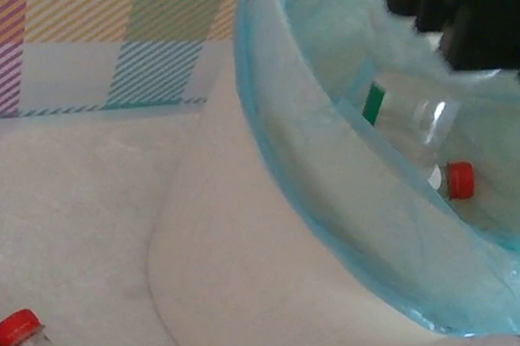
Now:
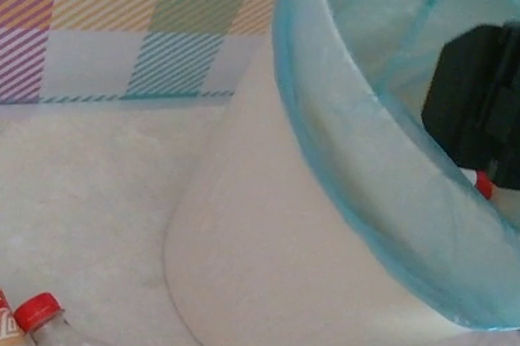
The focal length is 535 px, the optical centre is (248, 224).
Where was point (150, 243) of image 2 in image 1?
[133, 254]
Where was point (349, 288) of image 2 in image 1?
[323, 297]
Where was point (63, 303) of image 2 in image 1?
[43, 319]
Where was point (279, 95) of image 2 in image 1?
[241, 105]
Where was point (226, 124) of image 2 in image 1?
[197, 133]
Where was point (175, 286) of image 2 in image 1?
[159, 297]
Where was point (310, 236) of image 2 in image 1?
[280, 246]
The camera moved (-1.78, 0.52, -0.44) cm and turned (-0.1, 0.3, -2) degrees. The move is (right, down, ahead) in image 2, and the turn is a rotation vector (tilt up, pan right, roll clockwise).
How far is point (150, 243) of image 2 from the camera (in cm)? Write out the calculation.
In image 1: (133, 254)
Lens distortion: small
Without the rotation = (133, 254) rotated by (0.1, -0.3, 2) degrees = (129, 249)
Disparity in x = 129 - 150 = -21 px
Pixels from centre = 129 - 248 = -119 px
Depth = (focal length * move right - pixels from centre * move ahead) / disparity = (535 * (-1.78) - (-119) * (-0.44)) / (-21) = (-952.3 - 52.36) / (-21) = -1004.66 / (-21) = 47.8 cm
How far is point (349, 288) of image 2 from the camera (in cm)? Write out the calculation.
In image 1: (323, 297)
Lens distortion: small
Without the rotation = (323, 297) rotated by (0.1, -0.3, 2) degrees = (318, 299)
Disparity in x = 318 - 349 = -31 px
Pixels from centre = 318 - 248 = 70 px
Depth = (focal length * move right - pixels from centre * move ahead) / disparity = (535 * (-1.78) - 70 * (-0.44)) / (-31) = (-952.3 - (-30.8)) / (-31) = -921.5 / (-31) = 29.7 cm
